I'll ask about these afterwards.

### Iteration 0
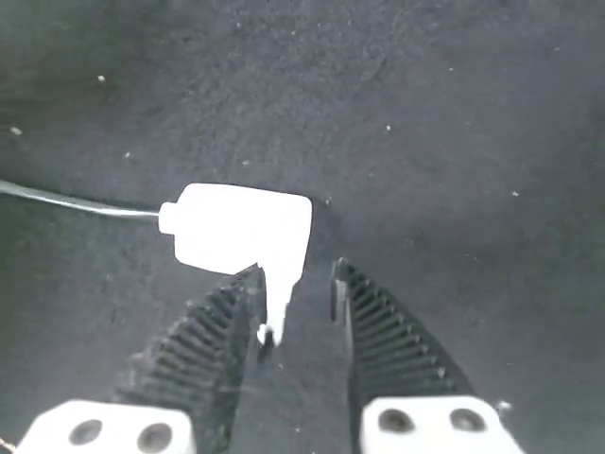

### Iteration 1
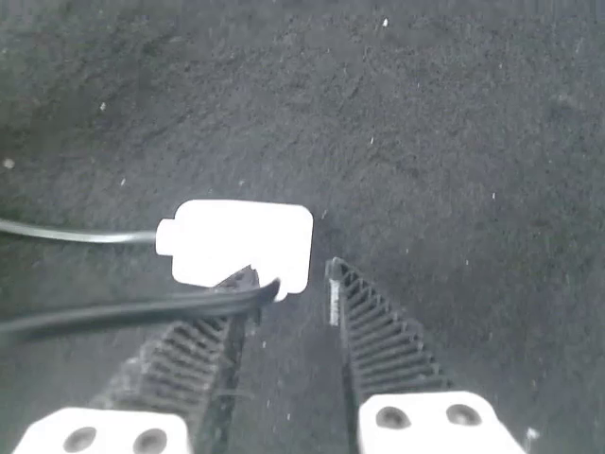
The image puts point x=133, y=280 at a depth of 168 mm.
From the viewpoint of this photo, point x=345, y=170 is 173 mm away.
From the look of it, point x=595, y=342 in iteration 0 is 196 mm from the camera.
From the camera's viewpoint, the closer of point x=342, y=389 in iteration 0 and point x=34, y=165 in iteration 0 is point x=34, y=165 in iteration 0.
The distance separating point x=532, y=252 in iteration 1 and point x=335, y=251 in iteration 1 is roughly 86 mm.
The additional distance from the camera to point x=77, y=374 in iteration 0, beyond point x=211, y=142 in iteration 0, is 41 mm.
